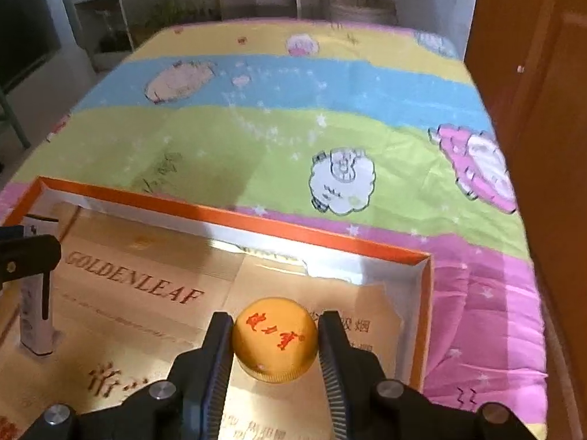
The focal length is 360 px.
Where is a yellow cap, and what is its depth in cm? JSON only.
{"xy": [273, 334], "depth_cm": 11.5}
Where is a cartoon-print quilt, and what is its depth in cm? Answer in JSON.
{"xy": [359, 131], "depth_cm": 30.3}
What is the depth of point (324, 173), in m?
0.271
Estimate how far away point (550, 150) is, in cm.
37.0
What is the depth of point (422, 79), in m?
0.363
